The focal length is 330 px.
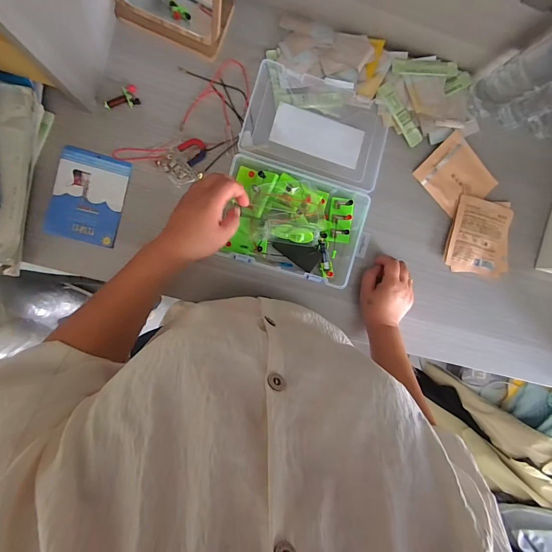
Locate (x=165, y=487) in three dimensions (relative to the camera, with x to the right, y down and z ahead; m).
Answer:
(-0.063, 0.120, 0.189)

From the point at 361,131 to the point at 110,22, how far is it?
1.364ft

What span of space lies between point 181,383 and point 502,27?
2.038 ft

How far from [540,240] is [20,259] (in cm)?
89.3

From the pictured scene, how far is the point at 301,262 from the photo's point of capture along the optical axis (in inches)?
21.92

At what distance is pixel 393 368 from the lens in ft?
1.66

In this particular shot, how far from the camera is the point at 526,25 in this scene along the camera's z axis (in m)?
0.46

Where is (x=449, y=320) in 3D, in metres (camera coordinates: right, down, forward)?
(0.321, 0.082, 0.617)

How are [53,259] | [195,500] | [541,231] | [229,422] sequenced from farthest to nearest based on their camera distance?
[541,231] → [53,259] → [229,422] → [195,500]

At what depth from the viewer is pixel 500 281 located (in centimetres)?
59.9

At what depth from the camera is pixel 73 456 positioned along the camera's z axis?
0.20m

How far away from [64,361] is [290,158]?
16.69 inches

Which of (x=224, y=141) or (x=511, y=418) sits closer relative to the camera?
(x=224, y=141)

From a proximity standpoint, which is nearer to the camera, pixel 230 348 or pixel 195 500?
pixel 195 500

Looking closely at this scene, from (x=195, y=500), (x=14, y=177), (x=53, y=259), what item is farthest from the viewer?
(x=53, y=259)

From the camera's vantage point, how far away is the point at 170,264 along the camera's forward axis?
416mm

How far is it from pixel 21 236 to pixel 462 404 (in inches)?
42.21

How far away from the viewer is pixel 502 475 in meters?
0.82

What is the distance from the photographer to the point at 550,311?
63.5cm

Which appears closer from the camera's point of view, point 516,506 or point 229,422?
point 229,422

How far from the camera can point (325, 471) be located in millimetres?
220

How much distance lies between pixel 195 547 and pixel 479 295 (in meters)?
0.61

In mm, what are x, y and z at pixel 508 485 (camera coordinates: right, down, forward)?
(567, 512, 812)
